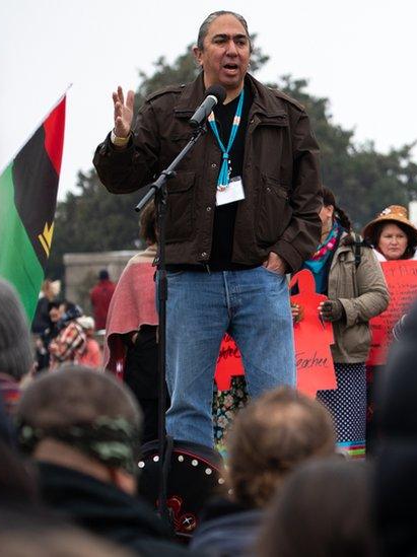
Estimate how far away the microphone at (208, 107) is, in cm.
960.9
